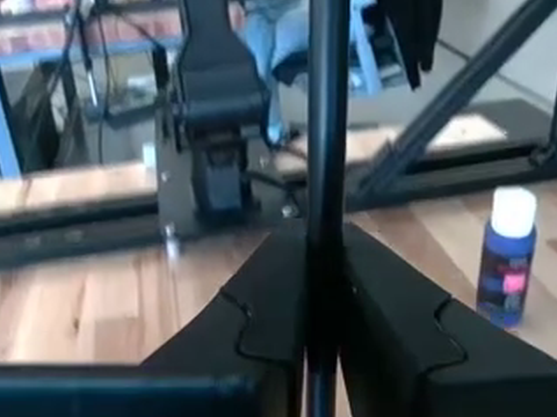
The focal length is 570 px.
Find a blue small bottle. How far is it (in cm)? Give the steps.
Pixel: (508, 233)
Opposite edges: (482, 252), (530, 259)
Span in the image = √((530 - 482)² + (259 - 252)²) = 49 px
True span ≈ 3.1 cm
Depth = focal length × true span / span in the image = 570 × 3.1 / 49 = 36.1 cm
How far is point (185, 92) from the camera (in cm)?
46.8
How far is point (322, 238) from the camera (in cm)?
9.3
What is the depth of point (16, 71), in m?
1.737
